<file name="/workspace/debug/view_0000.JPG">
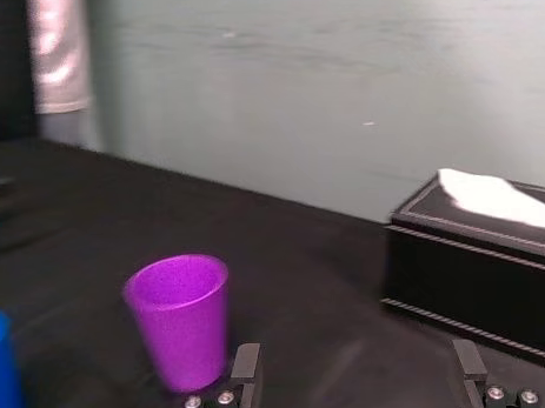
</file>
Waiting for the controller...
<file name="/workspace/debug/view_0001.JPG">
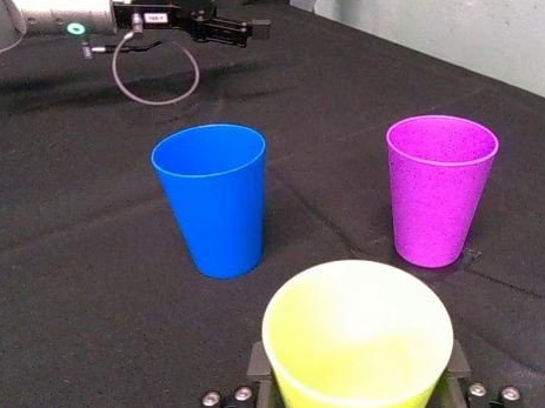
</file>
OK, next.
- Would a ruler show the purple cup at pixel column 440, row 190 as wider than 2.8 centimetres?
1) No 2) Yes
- 2
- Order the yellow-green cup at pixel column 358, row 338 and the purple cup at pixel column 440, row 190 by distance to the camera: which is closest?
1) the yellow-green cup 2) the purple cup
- 1
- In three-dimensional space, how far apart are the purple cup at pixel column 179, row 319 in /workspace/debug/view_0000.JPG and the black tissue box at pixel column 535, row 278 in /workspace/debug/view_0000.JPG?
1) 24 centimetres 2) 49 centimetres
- 1
